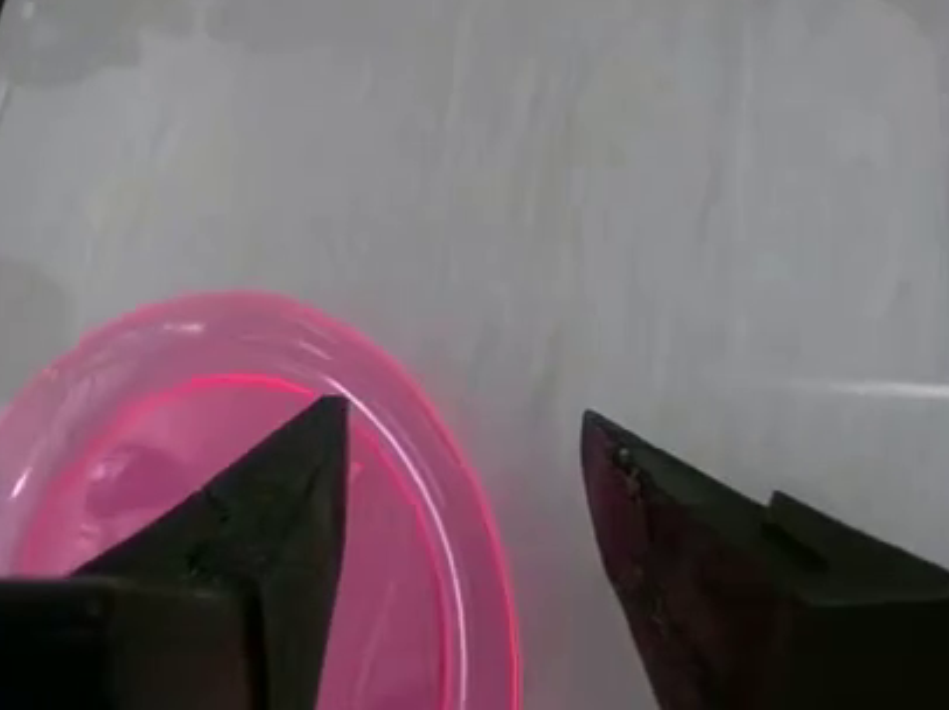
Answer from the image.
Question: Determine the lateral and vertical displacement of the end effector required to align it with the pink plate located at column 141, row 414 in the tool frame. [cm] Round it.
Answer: left 7 / down 4

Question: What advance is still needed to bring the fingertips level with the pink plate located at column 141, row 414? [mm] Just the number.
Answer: 76

